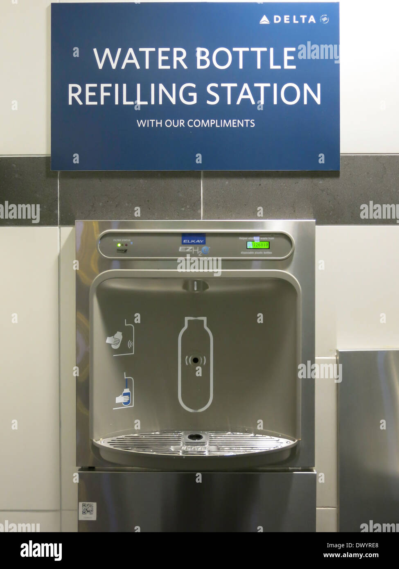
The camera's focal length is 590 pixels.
1. Say the depth of the drain grate.
A) 61.9 cm B) 111.7 cm
B
2. Camera-to-water bottle refilling station range?
A) 115.0 cm B) 228.3 cm
A
3. Along the viewing direction, how far away is the surface at (344,364)?
A) 118.9 cm B) 211.7 cm
A
4. How far from the camera would you say the surface at (68,114) is?
A) 119.4 cm B) 59.1 cm C) 29.3 cm
A
5. What is the depth value of the surface at (133,326)?
A) 60.5 cm B) 114.0 cm
B
6. What's the depth of the surface at (0,357) in this frame?
A) 121.2 cm B) 76.0 cm C) 193.1 cm D) 307.9 cm
A
